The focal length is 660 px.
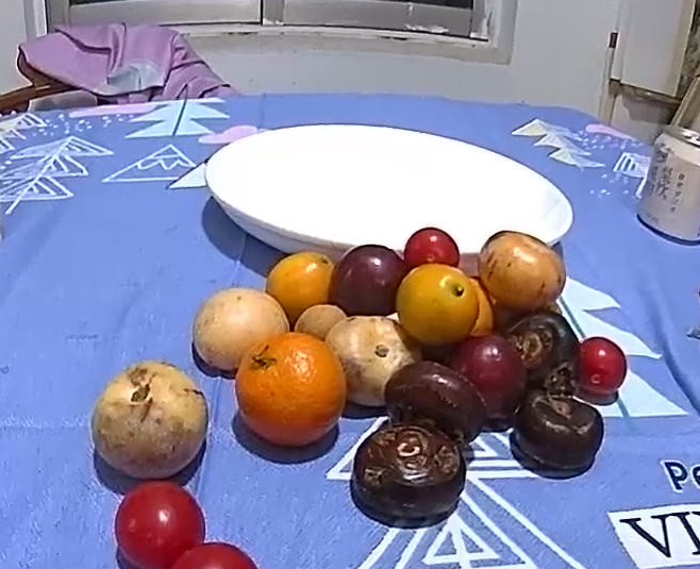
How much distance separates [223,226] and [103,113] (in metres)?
0.35

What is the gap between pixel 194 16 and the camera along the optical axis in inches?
61.15

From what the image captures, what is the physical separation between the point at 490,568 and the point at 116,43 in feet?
4.09

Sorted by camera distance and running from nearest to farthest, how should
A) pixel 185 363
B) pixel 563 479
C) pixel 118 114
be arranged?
1. pixel 563 479
2. pixel 185 363
3. pixel 118 114

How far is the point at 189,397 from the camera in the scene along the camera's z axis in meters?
0.24

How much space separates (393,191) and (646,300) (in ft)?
0.69

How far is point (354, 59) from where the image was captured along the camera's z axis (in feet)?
5.10

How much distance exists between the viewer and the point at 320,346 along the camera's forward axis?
0.27 m

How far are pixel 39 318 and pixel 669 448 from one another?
341 millimetres

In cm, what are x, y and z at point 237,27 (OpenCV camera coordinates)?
(-25.6, -64.9, 152.6)

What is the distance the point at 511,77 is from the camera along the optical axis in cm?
162.4

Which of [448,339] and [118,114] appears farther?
[118,114]

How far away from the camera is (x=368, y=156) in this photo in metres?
0.56

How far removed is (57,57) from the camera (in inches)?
46.04

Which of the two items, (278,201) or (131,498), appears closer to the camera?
(131,498)

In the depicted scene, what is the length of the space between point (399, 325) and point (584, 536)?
0.408ft

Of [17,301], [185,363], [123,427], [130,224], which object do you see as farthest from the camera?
[130,224]

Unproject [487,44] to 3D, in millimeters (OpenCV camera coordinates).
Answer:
(368, -637, 1615)

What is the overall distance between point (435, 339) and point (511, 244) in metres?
0.07

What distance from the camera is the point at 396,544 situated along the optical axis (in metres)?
0.23

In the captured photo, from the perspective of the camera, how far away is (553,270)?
313 millimetres

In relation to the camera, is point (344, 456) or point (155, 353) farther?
point (155, 353)

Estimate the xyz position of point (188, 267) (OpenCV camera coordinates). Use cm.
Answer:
(-9.9, -1.2, 39.8)
